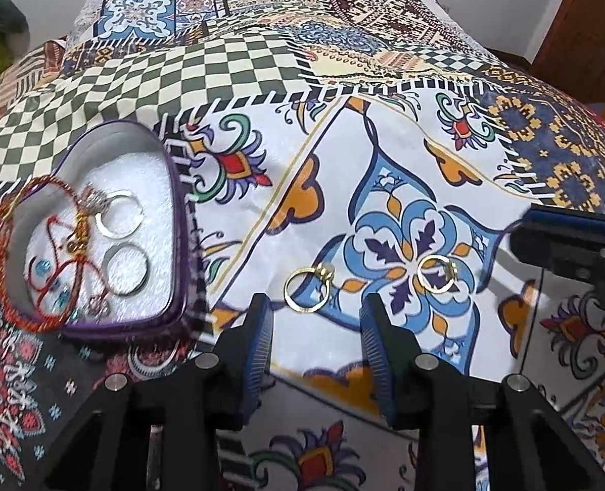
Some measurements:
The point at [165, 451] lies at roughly 5 cm from the camera.
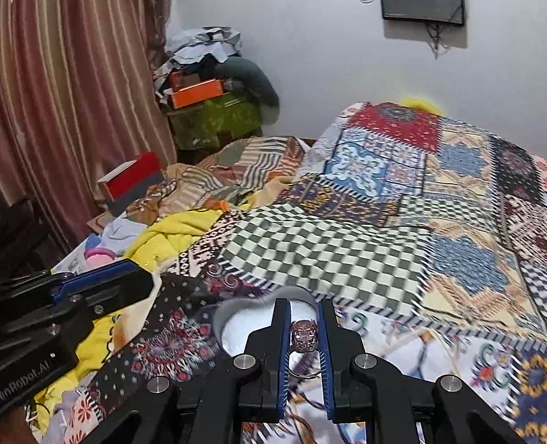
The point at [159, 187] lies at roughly 92 cm from the camera.
